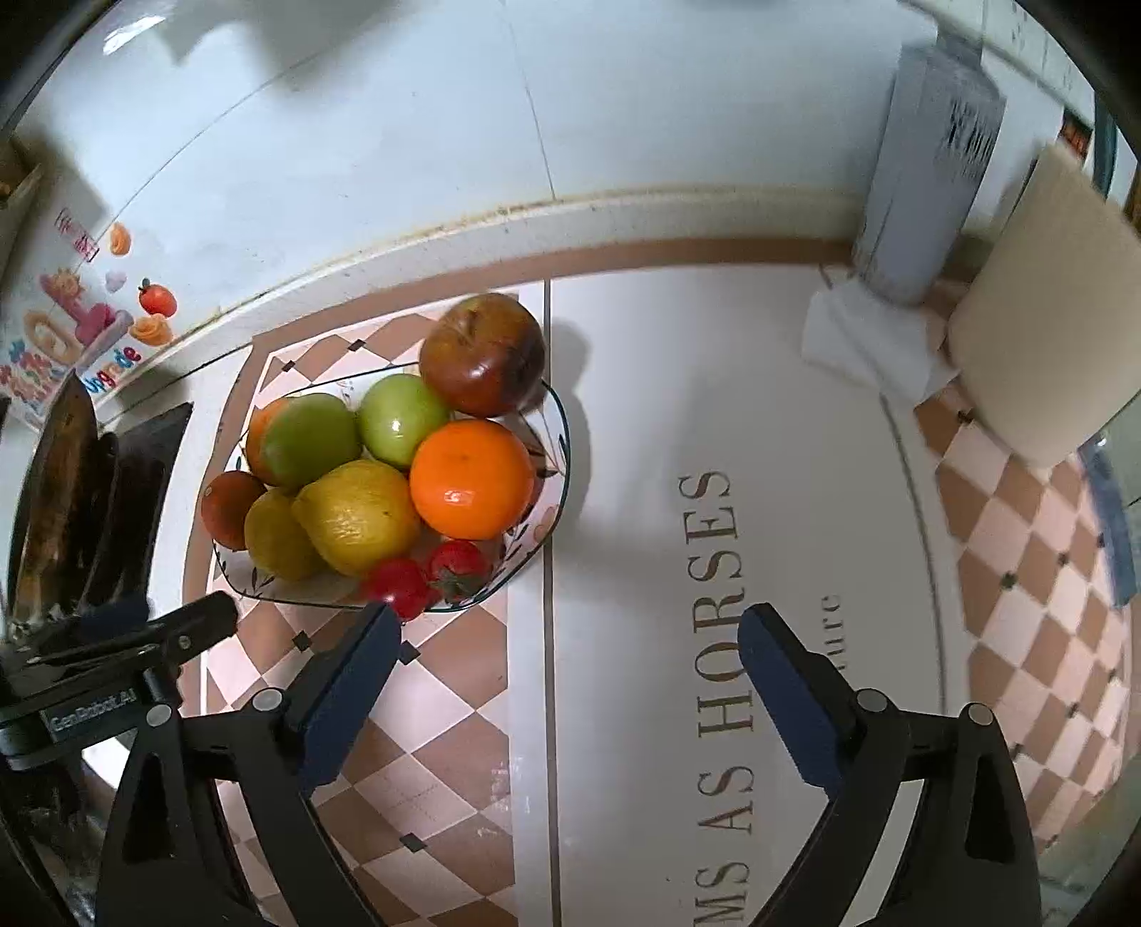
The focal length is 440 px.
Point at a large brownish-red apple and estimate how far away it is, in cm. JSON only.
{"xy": [485, 355], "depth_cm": 19.0}
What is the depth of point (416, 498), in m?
0.20
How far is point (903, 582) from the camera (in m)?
0.19
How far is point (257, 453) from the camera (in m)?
0.23
